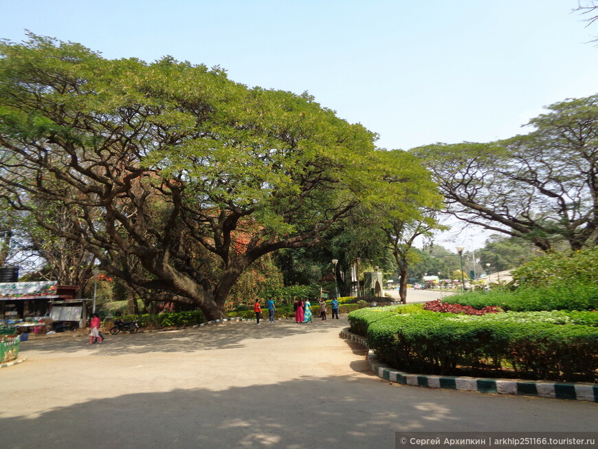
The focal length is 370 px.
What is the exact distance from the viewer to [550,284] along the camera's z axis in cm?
1271

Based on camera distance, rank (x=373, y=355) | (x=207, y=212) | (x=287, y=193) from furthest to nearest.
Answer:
(x=207, y=212) > (x=287, y=193) > (x=373, y=355)

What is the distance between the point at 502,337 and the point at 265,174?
921cm

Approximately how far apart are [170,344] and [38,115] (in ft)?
29.7

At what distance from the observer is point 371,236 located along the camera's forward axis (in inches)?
1070

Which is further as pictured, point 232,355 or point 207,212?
point 207,212

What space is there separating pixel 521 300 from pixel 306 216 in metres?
11.4

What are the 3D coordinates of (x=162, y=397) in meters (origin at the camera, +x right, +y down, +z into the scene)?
(-2.30, 2.91, 6.30)

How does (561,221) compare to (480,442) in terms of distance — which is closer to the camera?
(480,442)

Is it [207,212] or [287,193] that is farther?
[207,212]

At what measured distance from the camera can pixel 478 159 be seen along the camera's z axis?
78.3 ft

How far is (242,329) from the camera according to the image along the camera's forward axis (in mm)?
17141

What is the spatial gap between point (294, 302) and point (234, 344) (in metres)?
13.2

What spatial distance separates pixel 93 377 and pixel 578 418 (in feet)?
29.2

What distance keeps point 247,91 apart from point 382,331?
453 inches

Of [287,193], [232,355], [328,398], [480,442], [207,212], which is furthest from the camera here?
[207,212]

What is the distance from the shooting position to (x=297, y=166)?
49.0 feet

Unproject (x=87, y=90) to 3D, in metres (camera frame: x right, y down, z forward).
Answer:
(-7.25, -4.60, 12.86)

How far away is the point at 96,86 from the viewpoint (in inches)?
483

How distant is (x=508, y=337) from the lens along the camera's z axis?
20.3ft

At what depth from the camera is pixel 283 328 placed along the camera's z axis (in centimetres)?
1775

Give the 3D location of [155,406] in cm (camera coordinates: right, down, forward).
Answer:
(-219, 278, 573)

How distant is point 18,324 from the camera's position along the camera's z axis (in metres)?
19.5
